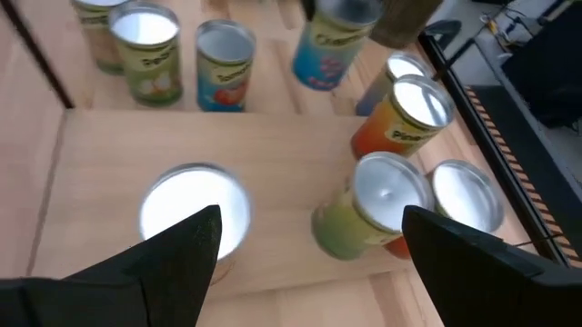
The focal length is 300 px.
(1) If the white-topped can at (177, 198) and the little tilted at (332, 45) exchange spots in this image, where does the white-topped can at (177, 198) sit relative to the little tilted at (332, 45), left or right?
Solution: right
(2) If I put my fingers on the right side of the little tilted at (332, 45), from the camera's view, are they between the little tilted at (332, 45) and the white-topped can at (177, 198)?
Solution: no
